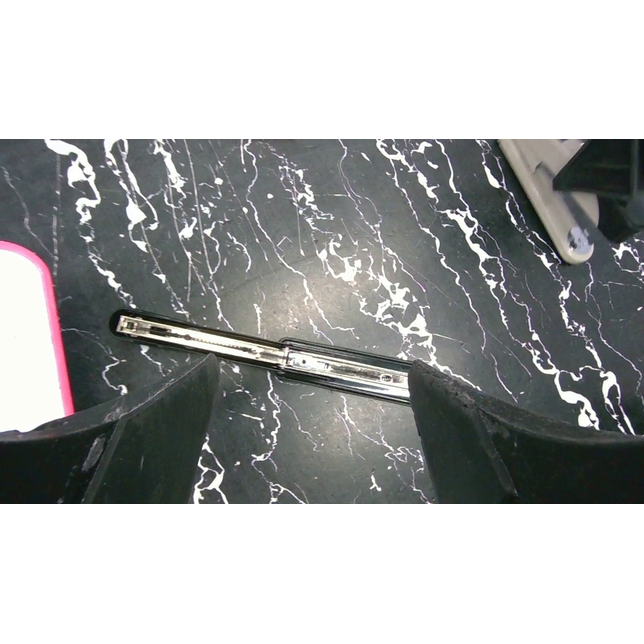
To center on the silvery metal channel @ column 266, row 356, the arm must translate left.
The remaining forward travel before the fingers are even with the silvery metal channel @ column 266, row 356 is 3 in.
